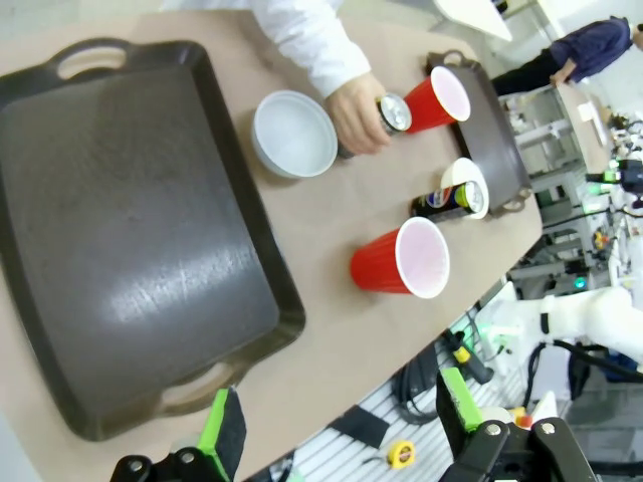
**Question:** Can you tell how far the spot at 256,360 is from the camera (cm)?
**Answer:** Seen from the camera, the spot at 256,360 lies at a depth of 40.3 cm.

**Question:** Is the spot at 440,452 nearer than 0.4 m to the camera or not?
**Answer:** No

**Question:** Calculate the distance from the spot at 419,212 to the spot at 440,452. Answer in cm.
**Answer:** The spot at 440,452 lies at a distance from the spot at 419,212 of about 61.9 cm.

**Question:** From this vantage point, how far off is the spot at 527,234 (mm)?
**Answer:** Seen from the camera, the spot at 527,234 lies at a depth of 842 mm.

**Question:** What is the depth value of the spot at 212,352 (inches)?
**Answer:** The spot at 212,352 has a depth from the camera of 15.5 in.

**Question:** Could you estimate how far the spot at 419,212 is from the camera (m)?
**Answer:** From the lens, the spot at 419,212 is about 0.580 m away.

